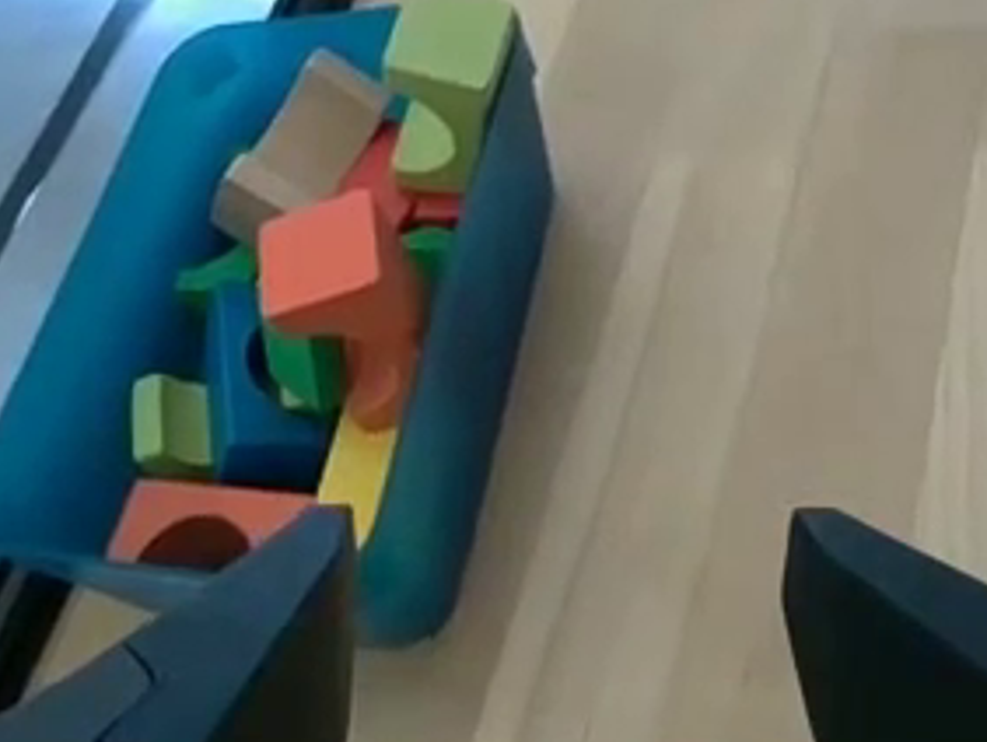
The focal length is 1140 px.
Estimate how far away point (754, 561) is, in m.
0.287
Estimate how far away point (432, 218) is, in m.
0.338
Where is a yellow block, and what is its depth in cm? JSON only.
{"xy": [355, 467], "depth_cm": 30.2}
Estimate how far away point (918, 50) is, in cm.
35.0
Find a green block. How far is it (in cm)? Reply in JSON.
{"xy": [169, 414], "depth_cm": 34.1}
